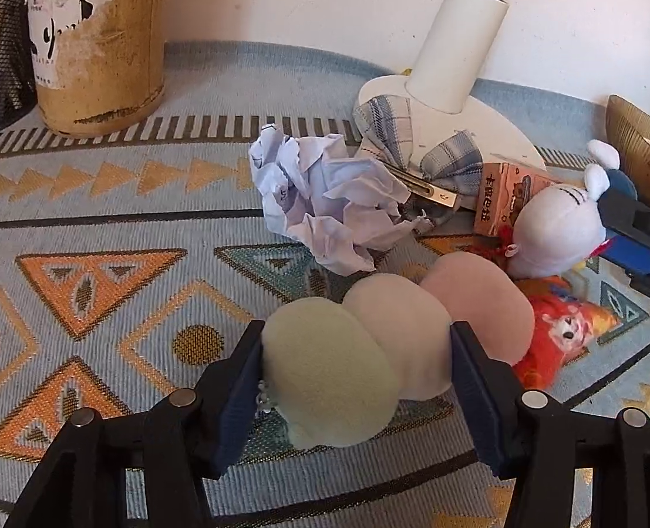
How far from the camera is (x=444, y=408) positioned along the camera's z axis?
137 mm

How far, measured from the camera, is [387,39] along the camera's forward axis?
0.28m

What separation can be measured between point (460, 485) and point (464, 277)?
0.278ft

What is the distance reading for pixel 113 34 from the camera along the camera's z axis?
0.14m

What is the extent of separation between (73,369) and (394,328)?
0.398ft

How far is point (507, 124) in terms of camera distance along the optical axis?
0.914 ft

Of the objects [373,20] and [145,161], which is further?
[373,20]

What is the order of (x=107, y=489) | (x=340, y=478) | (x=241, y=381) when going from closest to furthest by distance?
(x=107, y=489)
(x=241, y=381)
(x=340, y=478)

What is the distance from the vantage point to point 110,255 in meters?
0.14

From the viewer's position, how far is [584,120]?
1.249 feet

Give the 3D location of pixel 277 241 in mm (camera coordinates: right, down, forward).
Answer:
(-23, -10, 172)

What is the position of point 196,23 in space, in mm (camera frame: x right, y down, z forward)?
(-109, -190, 232)

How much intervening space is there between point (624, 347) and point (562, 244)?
0.12 metres

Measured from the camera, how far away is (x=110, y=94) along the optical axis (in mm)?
170

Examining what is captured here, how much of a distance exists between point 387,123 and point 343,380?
0.14 m

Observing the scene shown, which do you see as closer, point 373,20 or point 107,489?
point 107,489

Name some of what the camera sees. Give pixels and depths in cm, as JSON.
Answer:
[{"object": "red bag", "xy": [561, 330], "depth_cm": 12.3}, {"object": "bamboo pen holder", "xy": [96, 30], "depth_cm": 13.3}, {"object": "crumpled paper ball", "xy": [325, 200], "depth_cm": 15.1}, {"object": "orange carton", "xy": [501, 195], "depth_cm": 17.6}, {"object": "plaid bow", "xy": [454, 159], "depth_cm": 18.9}, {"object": "patterned mat", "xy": [67, 266], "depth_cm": 13.5}]

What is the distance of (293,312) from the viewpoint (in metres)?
0.11
